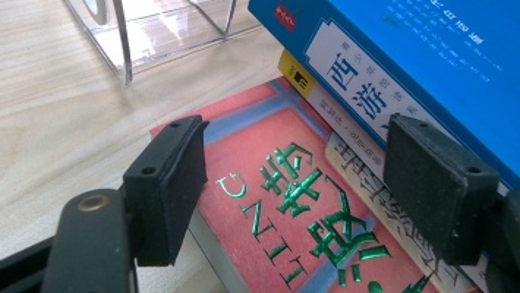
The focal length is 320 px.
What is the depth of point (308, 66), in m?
0.107
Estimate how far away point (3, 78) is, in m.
0.173
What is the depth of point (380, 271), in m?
0.106
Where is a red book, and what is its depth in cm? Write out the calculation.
Position in the image: (289, 235)
Opposite edges: (215, 267), (344, 182)
Apparent span = √((344 - 215)² + (267 - 182)²) = 154 px
Physical span ≈ 4.9 cm
Depth = focal length · physical span / apparent span = 320 · 4.9 / 154 = 10.2 cm
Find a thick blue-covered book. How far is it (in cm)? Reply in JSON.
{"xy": [428, 25], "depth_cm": 9.6}
